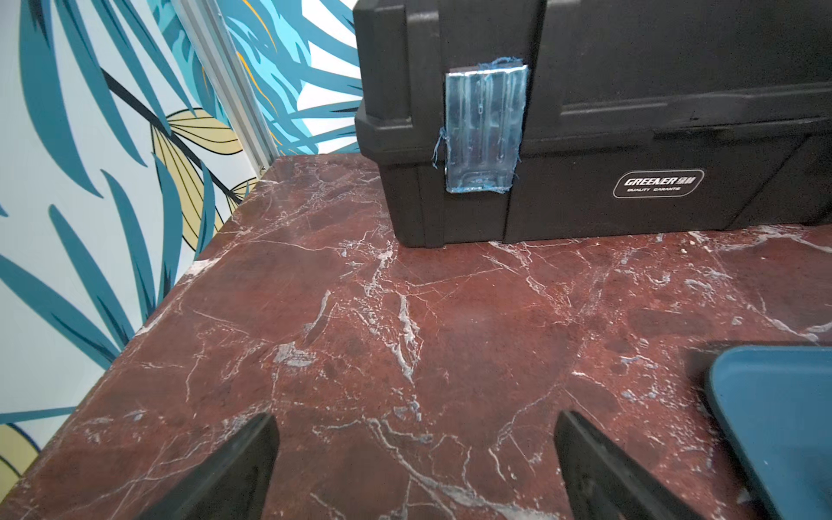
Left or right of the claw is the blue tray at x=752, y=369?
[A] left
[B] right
[B]
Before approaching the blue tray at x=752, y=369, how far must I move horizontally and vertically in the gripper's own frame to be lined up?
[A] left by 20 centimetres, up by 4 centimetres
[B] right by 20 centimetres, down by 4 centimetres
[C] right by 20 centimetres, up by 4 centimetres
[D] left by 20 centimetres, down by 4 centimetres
[B]
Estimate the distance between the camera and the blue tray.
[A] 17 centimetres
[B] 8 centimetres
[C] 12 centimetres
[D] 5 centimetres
[A]
